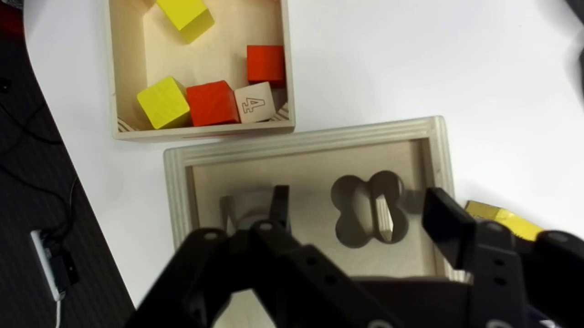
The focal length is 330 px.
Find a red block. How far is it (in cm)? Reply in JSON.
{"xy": [210, 97], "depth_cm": 23.9}
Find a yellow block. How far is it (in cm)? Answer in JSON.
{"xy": [161, 99], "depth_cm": 23.8}
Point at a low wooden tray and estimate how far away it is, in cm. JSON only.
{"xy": [303, 161], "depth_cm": 16.9}
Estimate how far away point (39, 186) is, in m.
1.052
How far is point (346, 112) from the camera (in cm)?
30.3
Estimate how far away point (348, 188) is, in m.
0.171
